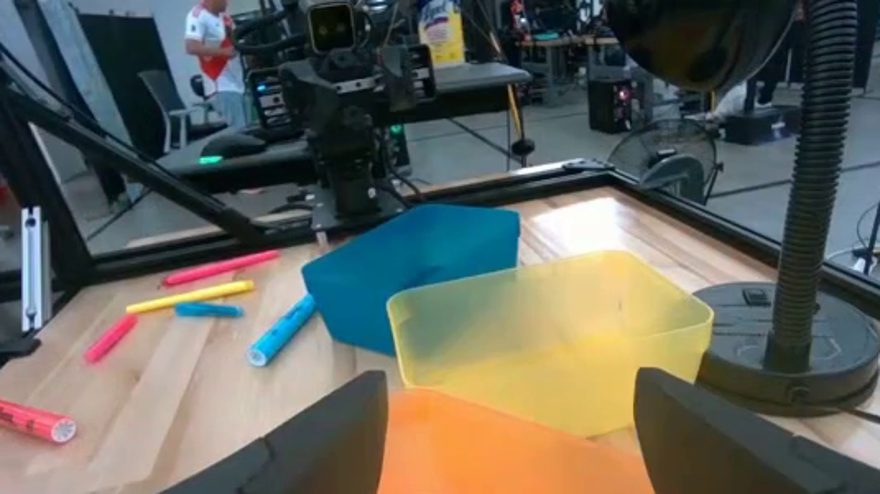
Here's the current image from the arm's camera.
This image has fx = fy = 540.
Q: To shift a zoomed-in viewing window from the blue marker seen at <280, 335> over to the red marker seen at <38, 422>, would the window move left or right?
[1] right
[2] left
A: [2] left
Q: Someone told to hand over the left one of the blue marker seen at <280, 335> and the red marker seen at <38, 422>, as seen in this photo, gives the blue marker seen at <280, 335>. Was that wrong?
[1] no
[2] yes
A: [2] yes
